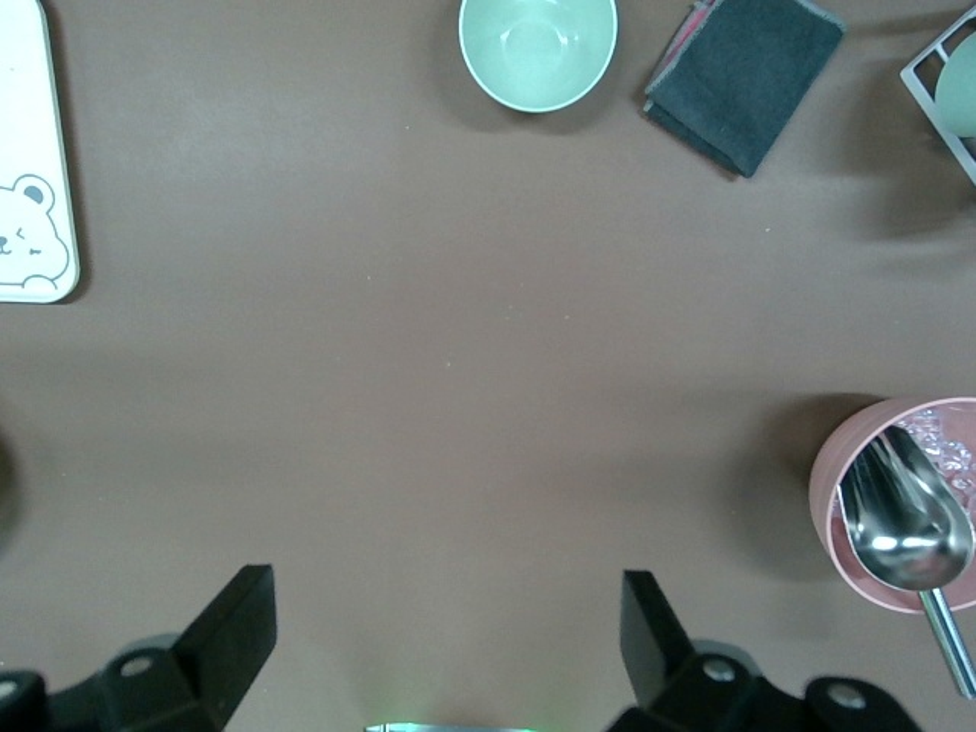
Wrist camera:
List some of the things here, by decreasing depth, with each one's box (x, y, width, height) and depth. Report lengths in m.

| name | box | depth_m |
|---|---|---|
| pink cup | [810, 396, 166, 217] | 0.530 |
| white bear tray | [0, 0, 79, 303] | 0.524 |
| metal spoon | [840, 425, 136, 273] | 0.512 |
| mint green bowl | [459, 0, 159, 113] | 0.484 |
| dark green cloth | [645, 0, 200, 177] | 0.482 |

